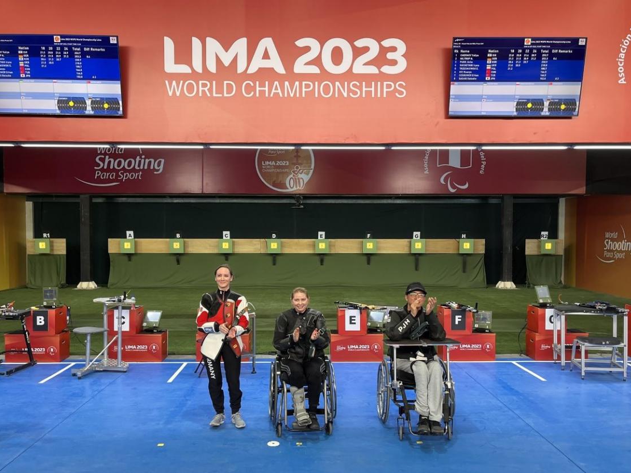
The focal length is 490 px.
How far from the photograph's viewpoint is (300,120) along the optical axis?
230 inches

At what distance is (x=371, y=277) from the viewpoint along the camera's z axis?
15826 mm

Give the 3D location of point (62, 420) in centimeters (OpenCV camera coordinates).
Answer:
(-240, 175, 467)

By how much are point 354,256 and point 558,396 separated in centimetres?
1060

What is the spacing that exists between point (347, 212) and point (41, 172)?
9037 mm

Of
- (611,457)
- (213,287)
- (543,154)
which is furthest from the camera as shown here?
(213,287)

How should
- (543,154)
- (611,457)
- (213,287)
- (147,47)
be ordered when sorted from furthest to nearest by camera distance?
(213,287)
(543,154)
(147,47)
(611,457)

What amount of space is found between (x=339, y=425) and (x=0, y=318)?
4.61m

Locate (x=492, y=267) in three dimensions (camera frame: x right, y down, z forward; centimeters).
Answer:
(589, 104, 1648)

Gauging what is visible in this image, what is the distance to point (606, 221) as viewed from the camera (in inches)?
565

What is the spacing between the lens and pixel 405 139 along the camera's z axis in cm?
585

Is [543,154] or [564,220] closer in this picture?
[543,154]

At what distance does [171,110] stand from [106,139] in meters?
0.85

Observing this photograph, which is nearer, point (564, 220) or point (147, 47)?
point (147, 47)

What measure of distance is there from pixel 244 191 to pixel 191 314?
2907 mm

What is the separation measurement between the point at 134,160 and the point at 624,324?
9.56 meters

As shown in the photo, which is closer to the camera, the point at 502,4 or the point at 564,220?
the point at 502,4

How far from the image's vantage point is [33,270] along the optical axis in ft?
51.0

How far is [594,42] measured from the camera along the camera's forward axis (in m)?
5.81

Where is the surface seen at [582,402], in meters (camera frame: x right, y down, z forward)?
(2.83, 1.76, 5.26)

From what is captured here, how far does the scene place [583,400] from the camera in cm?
533

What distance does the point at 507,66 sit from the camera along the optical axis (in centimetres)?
565

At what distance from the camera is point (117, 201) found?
15.9 meters
